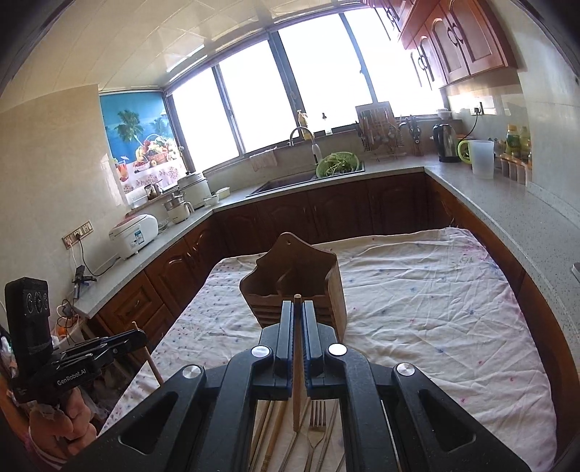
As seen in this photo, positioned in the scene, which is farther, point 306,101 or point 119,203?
point 306,101

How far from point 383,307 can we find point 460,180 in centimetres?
71.0

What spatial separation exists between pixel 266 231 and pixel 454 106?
6.067 feet

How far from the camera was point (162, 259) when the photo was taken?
109.8cm

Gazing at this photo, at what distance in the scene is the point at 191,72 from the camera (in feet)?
5.247

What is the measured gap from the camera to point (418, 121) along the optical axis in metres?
1.206

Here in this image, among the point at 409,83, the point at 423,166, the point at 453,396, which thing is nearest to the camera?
the point at 453,396

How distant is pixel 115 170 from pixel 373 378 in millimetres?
1968

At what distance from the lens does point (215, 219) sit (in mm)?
1555

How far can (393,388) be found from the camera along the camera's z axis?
0.061 meters

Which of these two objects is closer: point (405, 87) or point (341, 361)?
point (341, 361)

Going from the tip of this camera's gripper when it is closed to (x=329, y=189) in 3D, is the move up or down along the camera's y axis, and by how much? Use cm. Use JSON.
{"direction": "up", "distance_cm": 37.8}

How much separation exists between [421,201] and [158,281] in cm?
153.8

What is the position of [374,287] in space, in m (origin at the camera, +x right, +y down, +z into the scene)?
(0.167, 0.080, 0.443)

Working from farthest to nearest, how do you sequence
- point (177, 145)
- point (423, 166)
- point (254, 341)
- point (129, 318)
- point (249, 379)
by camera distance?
1. point (177, 145)
2. point (423, 166)
3. point (129, 318)
4. point (254, 341)
5. point (249, 379)

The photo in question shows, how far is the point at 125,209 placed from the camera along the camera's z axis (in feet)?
4.401

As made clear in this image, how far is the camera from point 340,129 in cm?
161.8

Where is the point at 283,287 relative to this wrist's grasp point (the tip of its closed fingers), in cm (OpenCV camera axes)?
(-1.7, 1.8, 19.3)

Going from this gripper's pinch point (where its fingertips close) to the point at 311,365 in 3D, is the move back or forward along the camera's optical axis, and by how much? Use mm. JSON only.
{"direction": "back", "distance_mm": 54}

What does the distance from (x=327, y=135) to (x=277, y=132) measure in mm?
525

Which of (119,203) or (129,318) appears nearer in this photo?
(129,318)

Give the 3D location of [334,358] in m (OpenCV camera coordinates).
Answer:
(0.015, 0.040, 0.075)

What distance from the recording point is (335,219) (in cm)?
133.4

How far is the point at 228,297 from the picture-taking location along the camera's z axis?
22.22 inches

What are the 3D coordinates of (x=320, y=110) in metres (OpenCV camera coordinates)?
(0.223, -1.171, 1.629)

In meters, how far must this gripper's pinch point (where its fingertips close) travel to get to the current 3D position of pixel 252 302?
0.239

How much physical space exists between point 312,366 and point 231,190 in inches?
83.76
